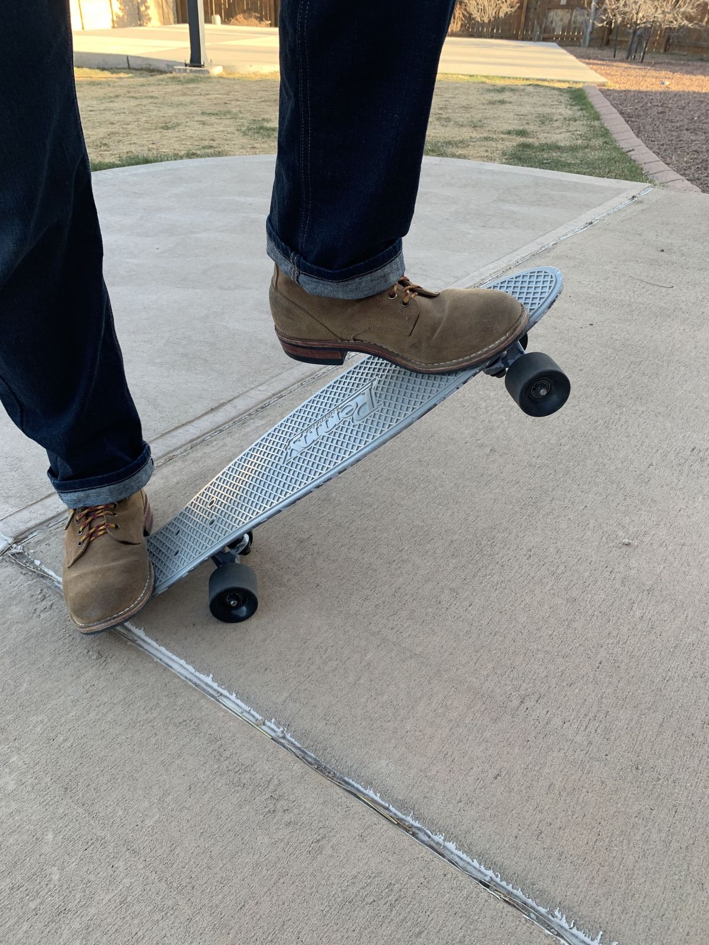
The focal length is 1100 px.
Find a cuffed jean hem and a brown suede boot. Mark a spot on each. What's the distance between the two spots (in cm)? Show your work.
Cuffed jean hem: pixel (342, 278), depth ≈ 121.3 cm
Brown suede boot: pixel (398, 324), depth ≈ 125.2 cm
Gap across the image ≈ 7.8 cm
Depth gap = 125.2 - 121.3 = 3.9 cm
Distance = sqrt(gap across the image^2 + depth gap^2) = sqrt(7.8^2 + 3.9^2) = 8.7 cm
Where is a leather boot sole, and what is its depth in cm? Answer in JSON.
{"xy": [367, 348], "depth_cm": 127.1}
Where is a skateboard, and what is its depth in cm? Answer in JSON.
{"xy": [335, 449], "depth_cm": 128.5}
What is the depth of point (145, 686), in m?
1.178
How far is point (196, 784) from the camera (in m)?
1.079
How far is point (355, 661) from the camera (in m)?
1.200
